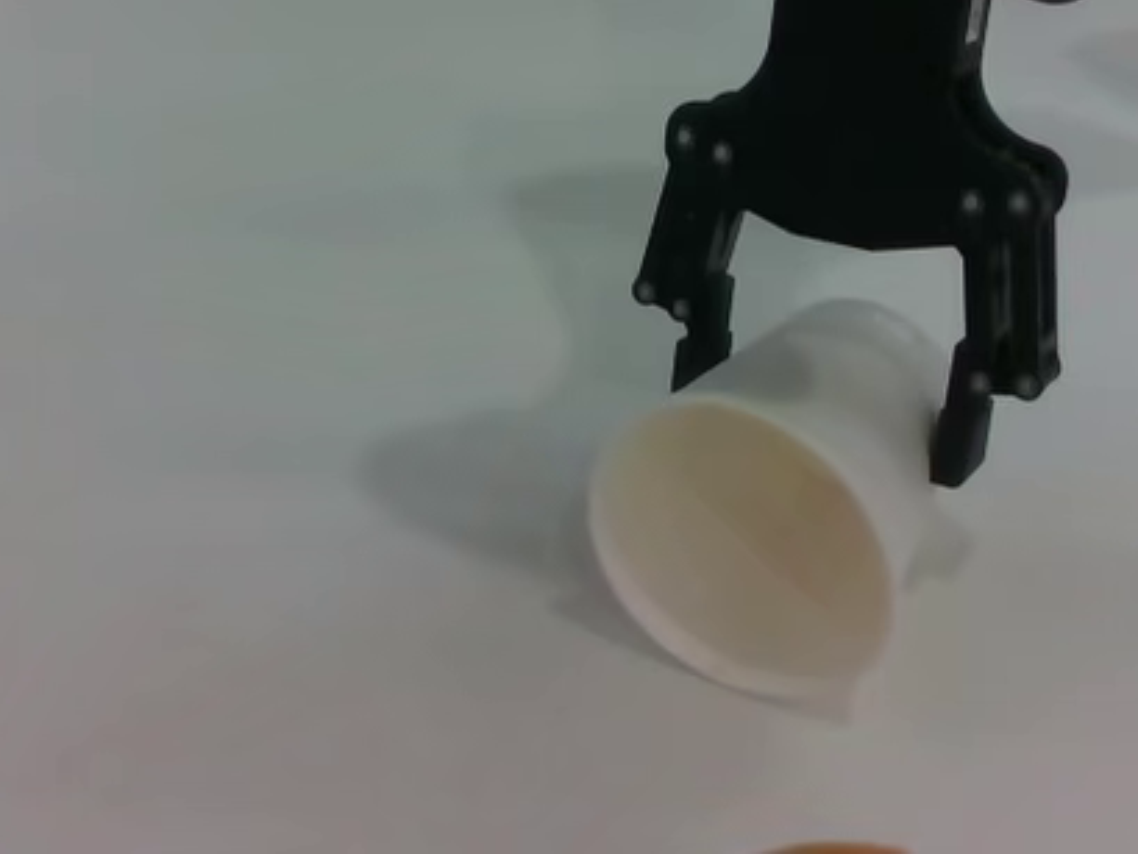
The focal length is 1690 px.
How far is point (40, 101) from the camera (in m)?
0.671
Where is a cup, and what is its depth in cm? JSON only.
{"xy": [724, 563], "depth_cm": 39.1}
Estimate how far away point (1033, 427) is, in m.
0.462
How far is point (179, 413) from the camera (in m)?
0.487
